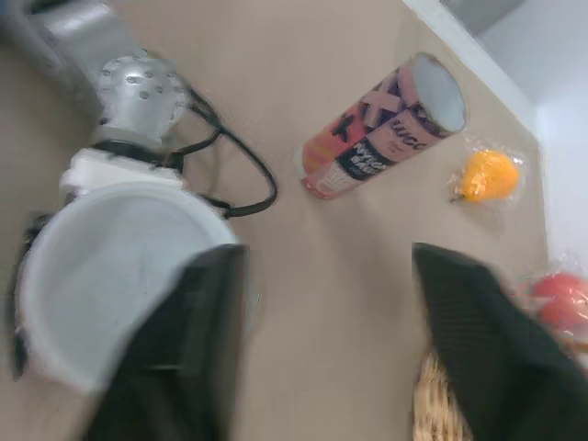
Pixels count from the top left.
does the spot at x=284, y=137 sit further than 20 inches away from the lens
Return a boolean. false
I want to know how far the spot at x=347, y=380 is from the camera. 12.9 inches
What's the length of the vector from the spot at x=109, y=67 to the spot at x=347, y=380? 12.2 inches
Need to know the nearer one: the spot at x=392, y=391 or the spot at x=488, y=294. the spot at x=488, y=294
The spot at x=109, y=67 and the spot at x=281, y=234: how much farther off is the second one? 4.0 inches
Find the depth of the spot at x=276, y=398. 11.3 inches
